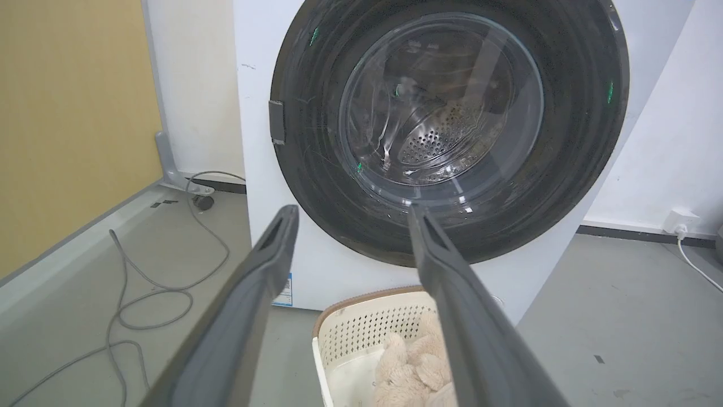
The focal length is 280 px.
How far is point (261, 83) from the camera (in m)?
0.40
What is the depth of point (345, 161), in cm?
46.7
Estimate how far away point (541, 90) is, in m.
0.39
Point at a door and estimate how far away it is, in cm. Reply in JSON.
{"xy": [576, 141], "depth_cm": 38.8}
